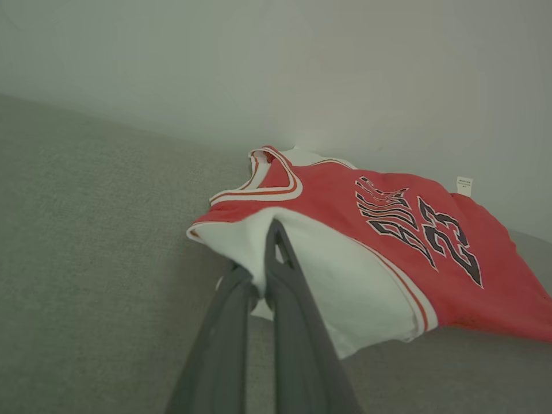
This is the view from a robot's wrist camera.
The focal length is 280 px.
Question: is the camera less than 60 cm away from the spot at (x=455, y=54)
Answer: yes

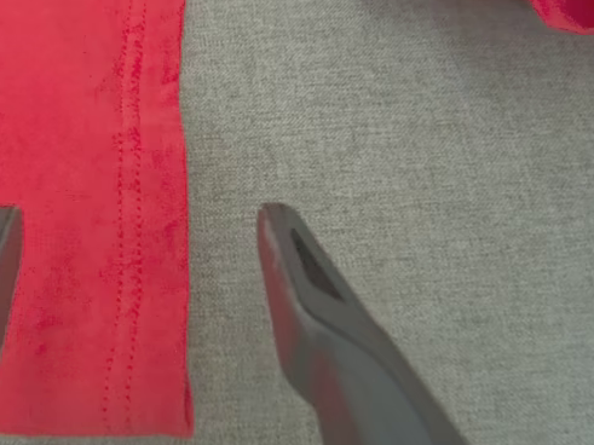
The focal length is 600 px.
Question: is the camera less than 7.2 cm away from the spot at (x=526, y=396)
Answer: no

